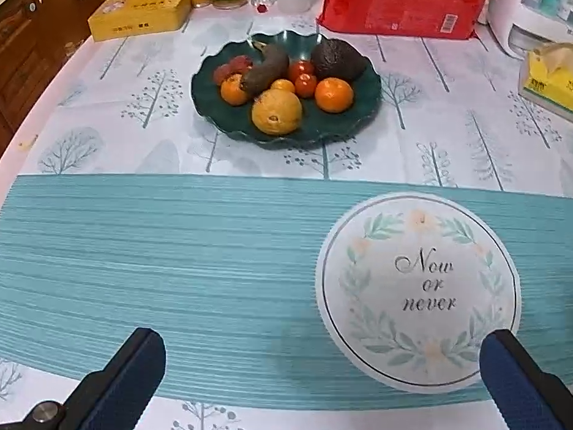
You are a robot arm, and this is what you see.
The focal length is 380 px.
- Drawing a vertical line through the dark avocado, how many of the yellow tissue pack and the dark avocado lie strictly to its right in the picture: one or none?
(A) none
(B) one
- B
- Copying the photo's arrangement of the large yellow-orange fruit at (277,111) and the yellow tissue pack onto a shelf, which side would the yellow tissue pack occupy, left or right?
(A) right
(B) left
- A
